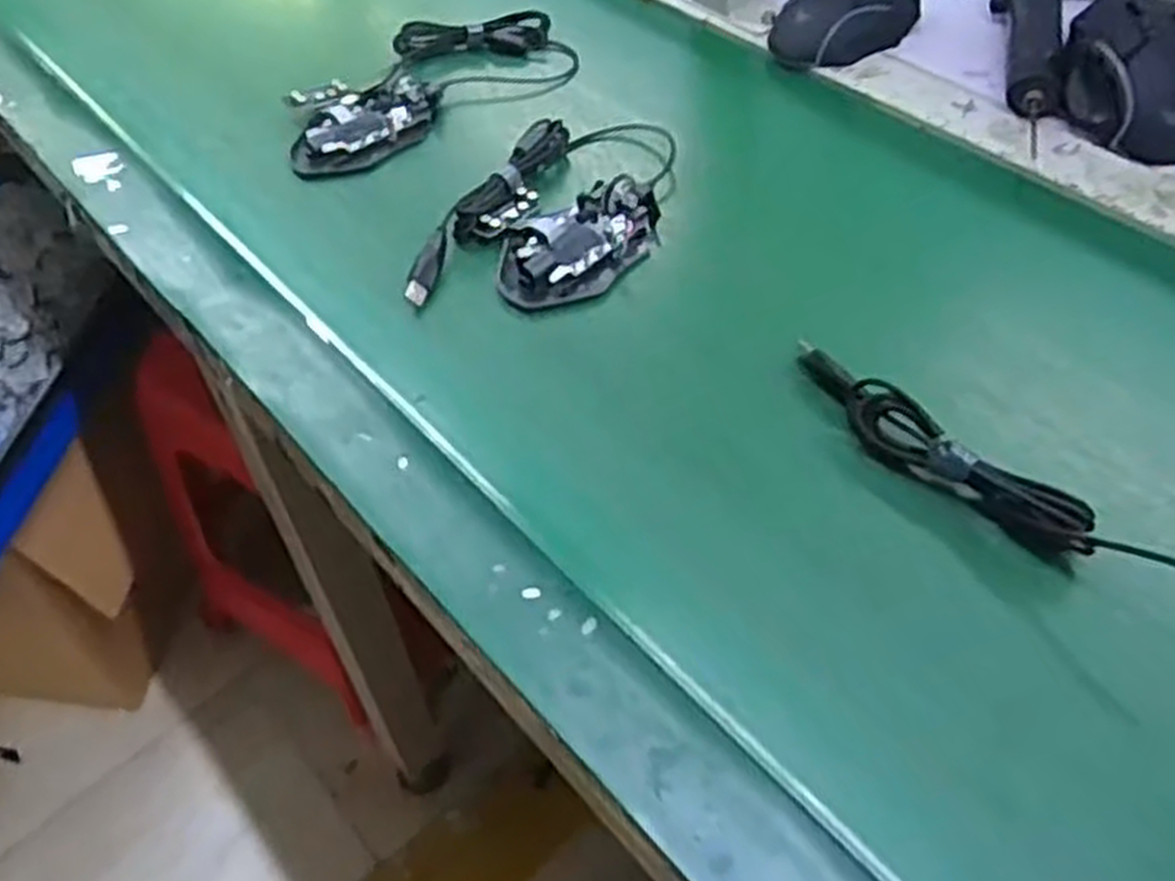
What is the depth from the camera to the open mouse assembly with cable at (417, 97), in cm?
75.5
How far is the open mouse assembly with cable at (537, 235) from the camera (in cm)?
64.1
